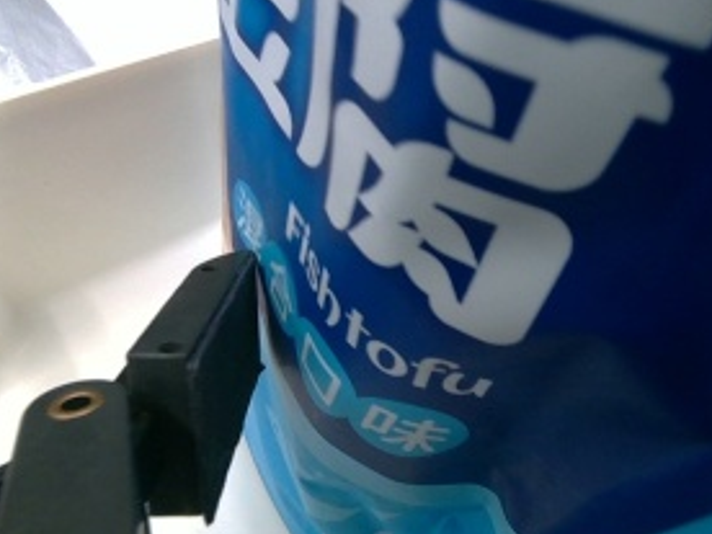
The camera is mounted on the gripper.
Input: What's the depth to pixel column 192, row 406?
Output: ~7.2 cm
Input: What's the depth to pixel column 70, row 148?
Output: ~18.0 cm
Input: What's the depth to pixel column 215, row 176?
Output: ~22.2 cm
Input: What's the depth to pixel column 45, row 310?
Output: ~20.6 cm
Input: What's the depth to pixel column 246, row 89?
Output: ~7.3 cm
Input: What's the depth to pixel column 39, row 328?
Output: ~20.3 cm
